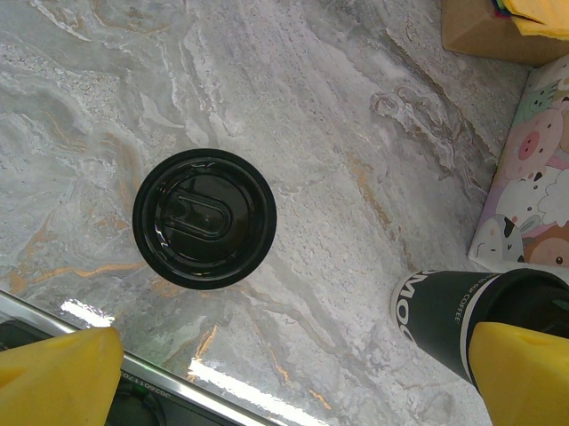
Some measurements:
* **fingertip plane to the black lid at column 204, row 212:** 14.5 cm
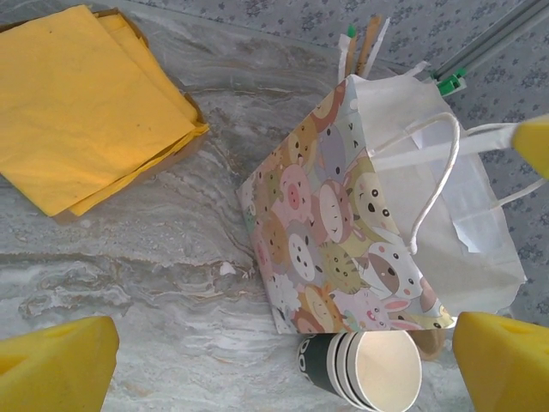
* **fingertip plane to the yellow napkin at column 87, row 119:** 31.0 cm
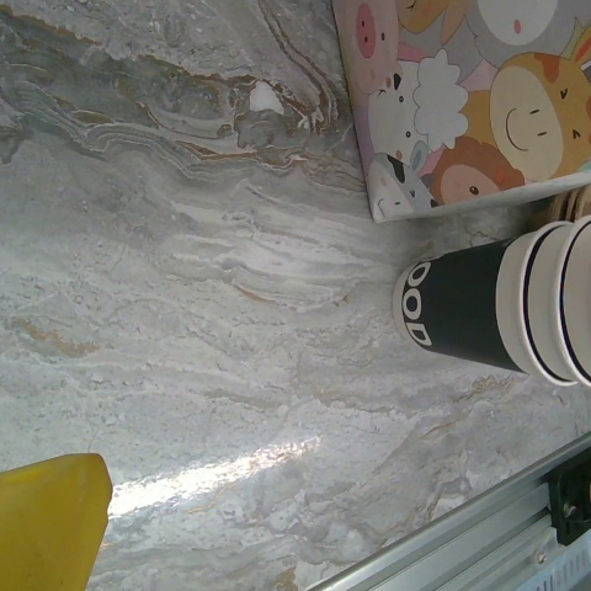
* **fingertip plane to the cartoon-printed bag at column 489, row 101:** 16.2 cm
